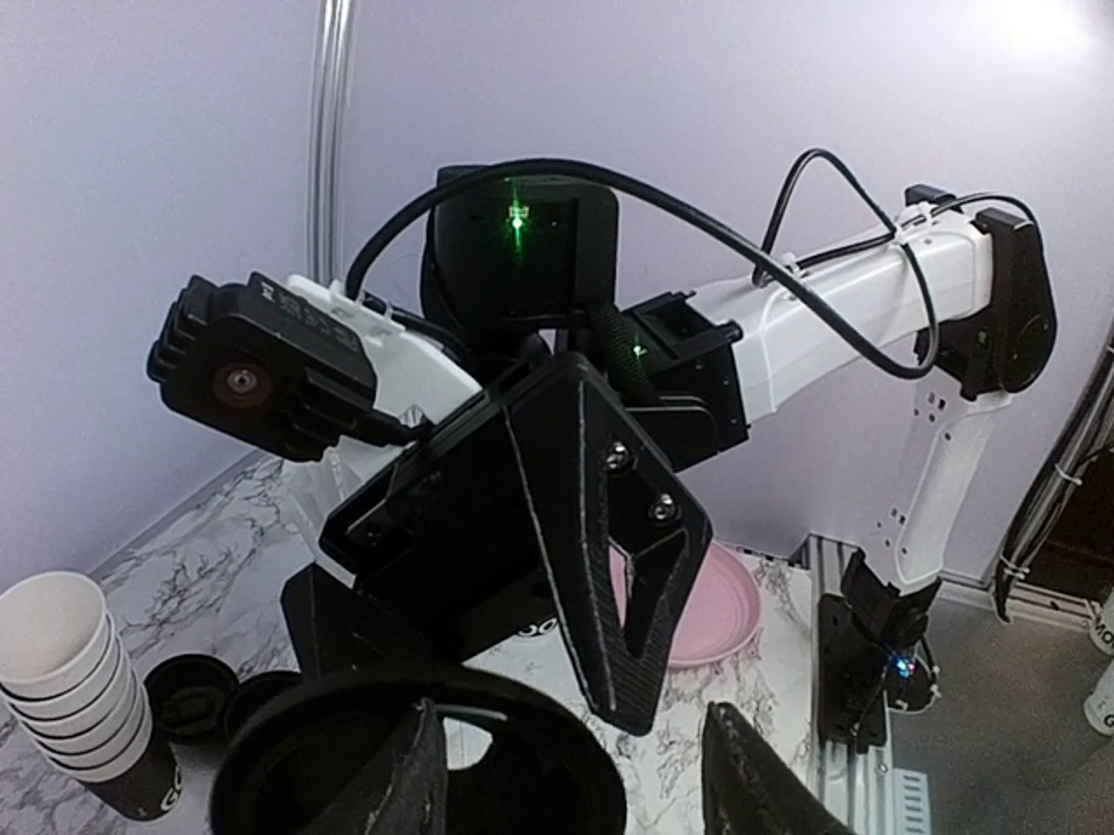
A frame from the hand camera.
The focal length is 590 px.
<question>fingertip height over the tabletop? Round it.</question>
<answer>13 inches</answer>
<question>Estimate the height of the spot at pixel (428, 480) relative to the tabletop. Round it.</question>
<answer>13 inches</answer>
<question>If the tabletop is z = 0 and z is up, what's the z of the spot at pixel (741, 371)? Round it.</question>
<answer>13 inches</answer>
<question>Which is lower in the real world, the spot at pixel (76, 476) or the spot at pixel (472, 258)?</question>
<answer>The spot at pixel (76, 476)</answer>
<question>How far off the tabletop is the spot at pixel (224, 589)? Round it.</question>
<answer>0 inches</answer>
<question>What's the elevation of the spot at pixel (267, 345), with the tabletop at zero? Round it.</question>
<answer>15 inches</answer>
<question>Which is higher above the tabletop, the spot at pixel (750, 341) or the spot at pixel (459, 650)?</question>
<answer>The spot at pixel (750, 341)</answer>
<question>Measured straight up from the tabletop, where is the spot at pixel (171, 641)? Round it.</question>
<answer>0 inches</answer>
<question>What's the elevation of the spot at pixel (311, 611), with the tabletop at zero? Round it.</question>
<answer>12 inches</answer>
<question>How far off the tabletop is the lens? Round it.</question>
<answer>17 inches</answer>
